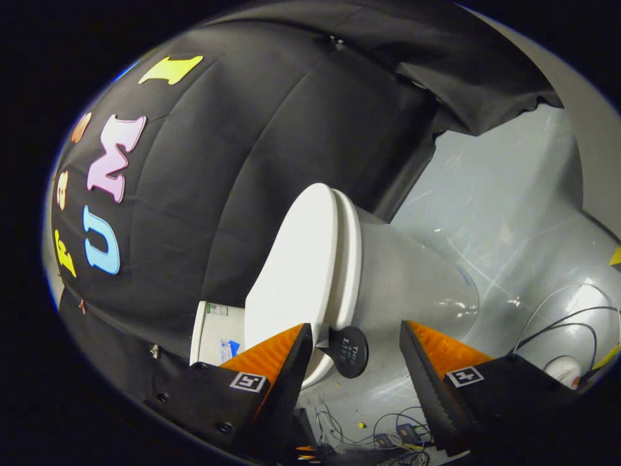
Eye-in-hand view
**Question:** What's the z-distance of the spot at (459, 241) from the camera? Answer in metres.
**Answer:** 0.598m

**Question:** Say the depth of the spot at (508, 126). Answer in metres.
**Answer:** 0.436m

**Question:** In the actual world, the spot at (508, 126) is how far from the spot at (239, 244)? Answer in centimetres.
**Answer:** 126.5cm

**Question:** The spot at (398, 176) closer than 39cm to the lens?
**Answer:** no

